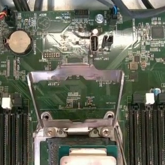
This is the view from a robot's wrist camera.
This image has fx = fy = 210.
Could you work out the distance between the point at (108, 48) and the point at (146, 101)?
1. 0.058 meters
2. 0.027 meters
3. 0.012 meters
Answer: 1
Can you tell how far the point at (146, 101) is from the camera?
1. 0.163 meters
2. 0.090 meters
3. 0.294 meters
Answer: 1
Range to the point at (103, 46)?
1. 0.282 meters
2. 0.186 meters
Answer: 2
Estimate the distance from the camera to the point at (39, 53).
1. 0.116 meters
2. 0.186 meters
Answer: 2
